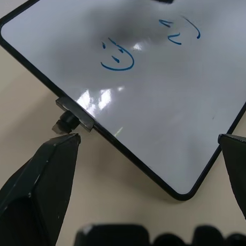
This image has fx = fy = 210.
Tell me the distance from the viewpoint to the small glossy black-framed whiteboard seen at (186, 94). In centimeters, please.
Around 18 centimeters.

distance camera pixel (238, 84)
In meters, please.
Depth: 0.19 meters.

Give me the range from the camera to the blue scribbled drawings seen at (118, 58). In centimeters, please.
Estimated at 17 centimeters.

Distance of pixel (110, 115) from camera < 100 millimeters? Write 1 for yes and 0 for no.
0

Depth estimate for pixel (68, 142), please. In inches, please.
The depth is 3 inches.

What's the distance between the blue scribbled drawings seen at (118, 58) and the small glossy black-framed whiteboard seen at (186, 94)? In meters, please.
approx 0.06 meters

